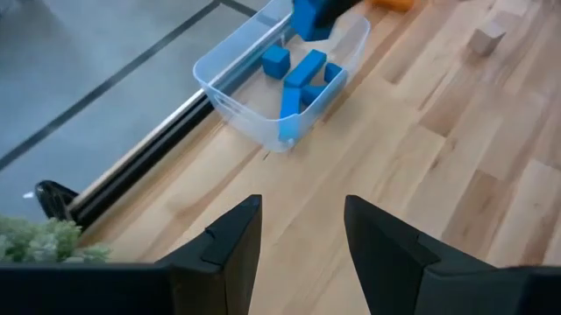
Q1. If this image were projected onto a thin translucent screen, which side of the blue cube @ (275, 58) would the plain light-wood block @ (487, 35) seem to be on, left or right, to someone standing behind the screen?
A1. left

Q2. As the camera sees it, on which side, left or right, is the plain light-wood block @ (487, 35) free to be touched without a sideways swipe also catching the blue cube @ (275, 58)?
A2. right

